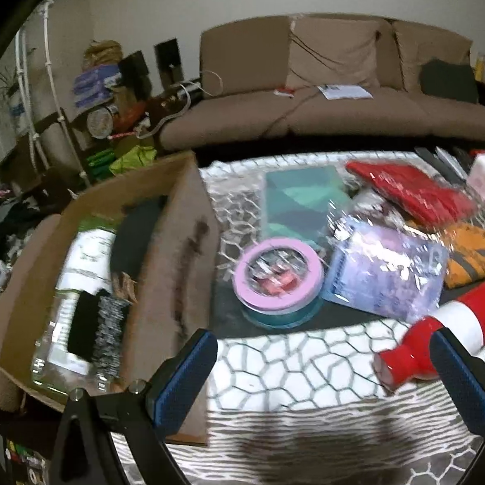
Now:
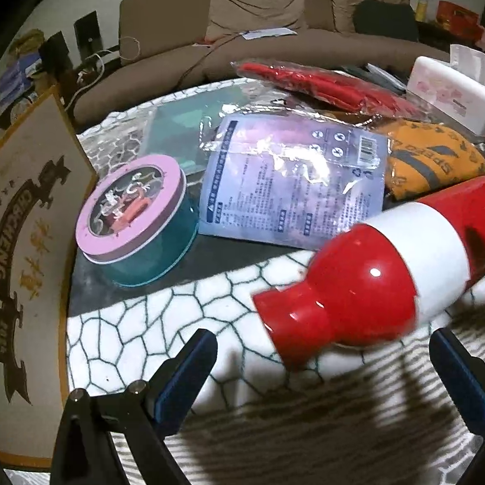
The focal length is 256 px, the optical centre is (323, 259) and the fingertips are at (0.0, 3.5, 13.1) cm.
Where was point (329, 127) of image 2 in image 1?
[413, 240]
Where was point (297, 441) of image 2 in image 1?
[375, 425]
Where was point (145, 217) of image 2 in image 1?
[300, 290]
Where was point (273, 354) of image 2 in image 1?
[370, 376]
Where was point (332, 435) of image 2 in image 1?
[395, 423]
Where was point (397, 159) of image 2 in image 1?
[452, 260]
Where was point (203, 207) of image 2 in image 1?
[328, 282]
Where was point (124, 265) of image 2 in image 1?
[280, 316]
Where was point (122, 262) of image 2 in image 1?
[280, 315]
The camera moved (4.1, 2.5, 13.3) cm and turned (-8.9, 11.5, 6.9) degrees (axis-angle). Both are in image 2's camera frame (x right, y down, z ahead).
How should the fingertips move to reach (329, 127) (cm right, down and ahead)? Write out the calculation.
Match in image 1: (413, 240)
Lens distortion: too large to triangulate
Depth ~ 19.4 cm
Right of the camera ~ 0.5 cm
Down from the camera ~ -11.0 cm
Offset = (right, down, depth) - fingertips = (0.5, -11.0, 19.4) - (0.0, 3.5, 13.1) = (0.5, -14.5, 6.3) cm
Between the fingers? no
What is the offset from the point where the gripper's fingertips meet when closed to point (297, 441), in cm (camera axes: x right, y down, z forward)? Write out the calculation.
Match in image 1: (375, 425)
Lens distortion: too large to triangulate
Depth ~ 12.1 cm
Right of the camera ~ -1.5 cm
Down from the camera ~ 10.6 cm
Offset = (right, down, depth) - fingertips = (-1.5, 10.6, 12.1) - (0.0, 3.5, 13.1) = (-1.5, 7.1, -1.0) cm
Between the fingers? no
